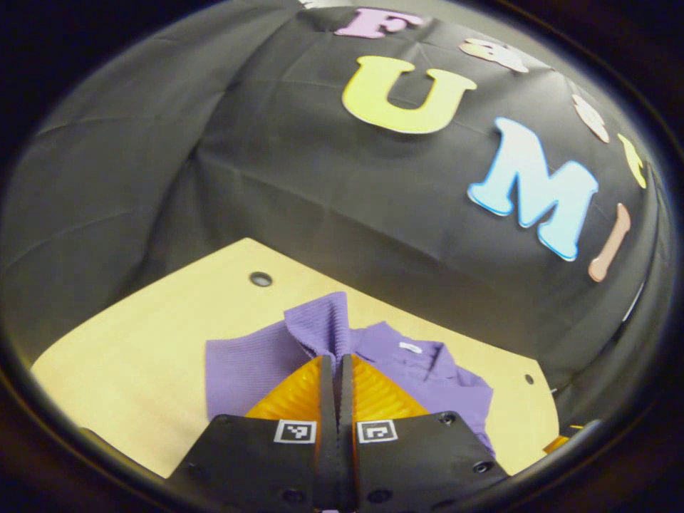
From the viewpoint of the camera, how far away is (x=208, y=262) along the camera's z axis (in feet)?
1.606

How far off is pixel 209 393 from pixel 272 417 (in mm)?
235

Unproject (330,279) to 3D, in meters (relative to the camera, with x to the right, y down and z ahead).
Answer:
(-0.031, 0.074, 0.634)

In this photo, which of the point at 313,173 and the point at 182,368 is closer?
the point at 182,368

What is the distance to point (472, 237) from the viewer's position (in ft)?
1.676

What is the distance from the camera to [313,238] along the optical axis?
64.9 centimetres

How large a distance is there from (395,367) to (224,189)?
0.797 metres

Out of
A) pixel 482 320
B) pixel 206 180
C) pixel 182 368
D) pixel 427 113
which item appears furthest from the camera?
pixel 206 180

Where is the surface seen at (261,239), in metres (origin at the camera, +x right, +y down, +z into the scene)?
(-0.262, -0.063, 0.711)

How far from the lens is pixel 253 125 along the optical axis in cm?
60.2

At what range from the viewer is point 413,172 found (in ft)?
1.682

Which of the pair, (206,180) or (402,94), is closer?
(402,94)

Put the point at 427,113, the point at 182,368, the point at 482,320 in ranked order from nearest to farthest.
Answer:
the point at 182,368, the point at 427,113, the point at 482,320

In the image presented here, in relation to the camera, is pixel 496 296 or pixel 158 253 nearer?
pixel 496 296

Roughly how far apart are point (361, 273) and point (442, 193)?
32.7 cm

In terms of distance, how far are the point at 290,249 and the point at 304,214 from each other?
5.14 inches

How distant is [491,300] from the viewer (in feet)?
1.779

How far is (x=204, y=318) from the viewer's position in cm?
33.7

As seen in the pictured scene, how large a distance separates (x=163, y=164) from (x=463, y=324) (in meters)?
1.230

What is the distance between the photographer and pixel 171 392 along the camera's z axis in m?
0.183

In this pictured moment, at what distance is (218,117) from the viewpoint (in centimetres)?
60.8

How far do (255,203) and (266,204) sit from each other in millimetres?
44

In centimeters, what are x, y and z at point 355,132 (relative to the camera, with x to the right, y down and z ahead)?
(3.7, -37.6, 52.4)
